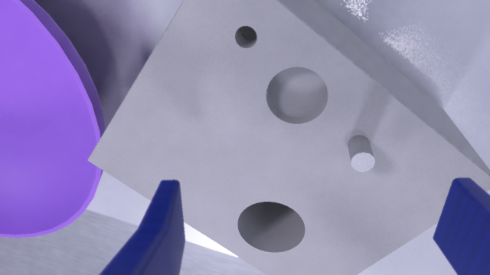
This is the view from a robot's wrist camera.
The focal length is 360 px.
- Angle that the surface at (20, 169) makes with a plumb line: 60 degrees
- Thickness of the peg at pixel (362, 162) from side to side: 9mm
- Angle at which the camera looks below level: 59 degrees
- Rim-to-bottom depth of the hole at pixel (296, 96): 6mm
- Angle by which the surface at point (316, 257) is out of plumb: 90 degrees
